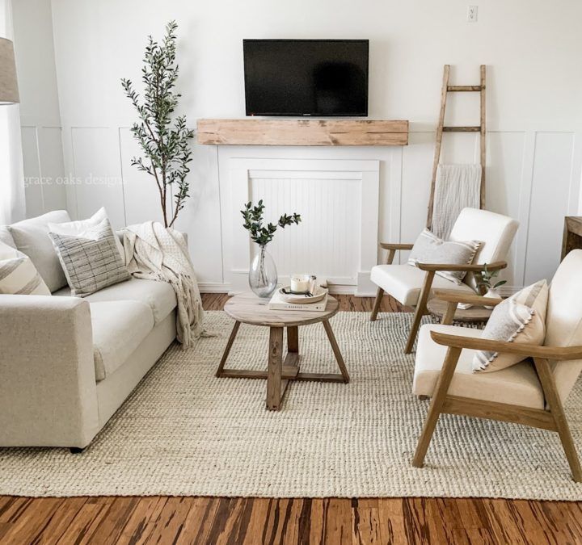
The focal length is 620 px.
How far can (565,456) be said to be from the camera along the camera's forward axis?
253 centimetres

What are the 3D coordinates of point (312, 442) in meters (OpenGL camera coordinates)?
(0.09, -0.72, -2.65)

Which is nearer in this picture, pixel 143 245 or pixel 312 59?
pixel 143 245

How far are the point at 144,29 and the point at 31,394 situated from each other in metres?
3.25

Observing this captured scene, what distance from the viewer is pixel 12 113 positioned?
4.05 meters

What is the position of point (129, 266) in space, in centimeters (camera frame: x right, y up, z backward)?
(-98, 4, -378)

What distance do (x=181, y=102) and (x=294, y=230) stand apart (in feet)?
4.33

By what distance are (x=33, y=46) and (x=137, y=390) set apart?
279 centimetres

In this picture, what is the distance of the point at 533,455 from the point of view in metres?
2.55

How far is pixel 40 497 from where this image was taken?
228 centimetres

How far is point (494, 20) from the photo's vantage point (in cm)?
450

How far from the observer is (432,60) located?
15.1 feet

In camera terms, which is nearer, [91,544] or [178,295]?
[91,544]

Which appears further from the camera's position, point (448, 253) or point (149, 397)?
point (448, 253)

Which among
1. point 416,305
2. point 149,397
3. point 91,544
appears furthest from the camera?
point 416,305

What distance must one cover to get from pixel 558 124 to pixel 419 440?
10.2ft

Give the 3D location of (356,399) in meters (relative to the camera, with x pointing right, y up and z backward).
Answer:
(0.32, -0.63, -3.08)

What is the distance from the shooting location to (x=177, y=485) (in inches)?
91.8

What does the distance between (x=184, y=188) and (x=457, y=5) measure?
94.5 inches

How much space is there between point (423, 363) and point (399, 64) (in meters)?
2.86

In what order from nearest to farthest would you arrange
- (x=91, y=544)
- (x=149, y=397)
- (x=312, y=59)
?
(x=91, y=544)
(x=149, y=397)
(x=312, y=59)

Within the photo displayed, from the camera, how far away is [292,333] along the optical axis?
3520 mm

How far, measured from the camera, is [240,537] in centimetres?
207
